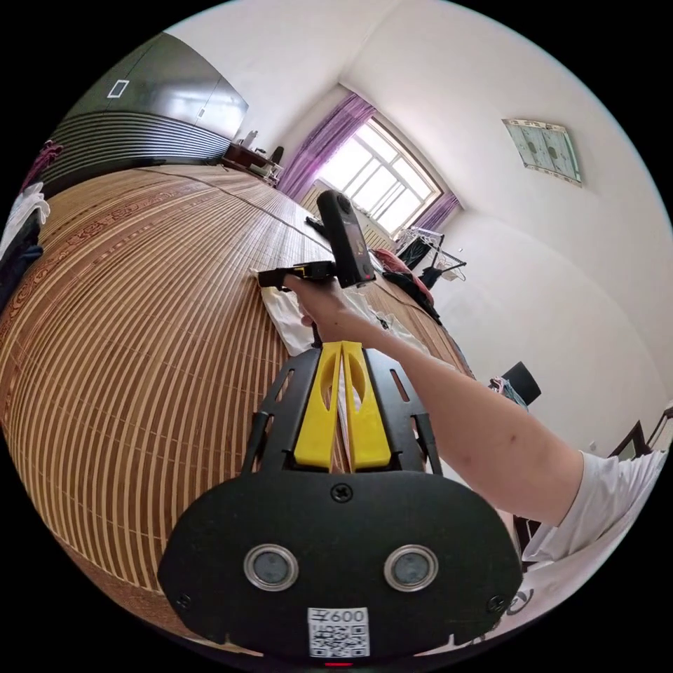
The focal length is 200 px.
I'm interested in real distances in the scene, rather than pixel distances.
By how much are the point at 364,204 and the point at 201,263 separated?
592.6 cm

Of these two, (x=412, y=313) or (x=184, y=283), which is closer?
(x=184, y=283)

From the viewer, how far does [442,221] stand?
528.8 cm

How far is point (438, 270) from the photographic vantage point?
159.56 inches

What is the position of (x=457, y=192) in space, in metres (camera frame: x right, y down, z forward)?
(3.649, -4.726, 4.448)

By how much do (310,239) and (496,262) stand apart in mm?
4974

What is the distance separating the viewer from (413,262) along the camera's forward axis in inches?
167.80

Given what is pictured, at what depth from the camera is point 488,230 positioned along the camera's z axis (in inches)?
162.39

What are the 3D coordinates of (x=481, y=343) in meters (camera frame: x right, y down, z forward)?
(3.041, -0.005, 3.628)

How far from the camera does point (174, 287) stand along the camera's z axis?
361 millimetres

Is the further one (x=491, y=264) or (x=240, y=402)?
(x=491, y=264)

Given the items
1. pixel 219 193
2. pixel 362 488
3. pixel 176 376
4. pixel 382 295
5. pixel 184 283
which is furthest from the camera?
pixel 382 295

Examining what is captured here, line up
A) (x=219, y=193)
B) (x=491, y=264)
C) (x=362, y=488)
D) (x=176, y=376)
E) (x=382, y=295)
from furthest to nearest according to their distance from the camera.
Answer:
(x=491, y=264) > (x=382, y=295) > (x=219, y=193) > (x=176, y=376) > (x=362, y=488)

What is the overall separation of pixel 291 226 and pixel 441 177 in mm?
6191

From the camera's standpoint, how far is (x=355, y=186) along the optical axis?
446.9cm

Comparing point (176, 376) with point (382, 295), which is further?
point (382, 295)

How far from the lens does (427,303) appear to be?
6.968 ft

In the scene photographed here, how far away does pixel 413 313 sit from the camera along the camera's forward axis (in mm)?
1714

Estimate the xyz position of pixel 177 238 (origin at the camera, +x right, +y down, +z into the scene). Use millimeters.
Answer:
(-513, -333, 442)

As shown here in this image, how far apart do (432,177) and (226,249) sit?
6.677 metres

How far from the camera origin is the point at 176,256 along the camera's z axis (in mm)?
408

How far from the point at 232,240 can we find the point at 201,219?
0.578 feet

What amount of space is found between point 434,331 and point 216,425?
189.0 centimetres
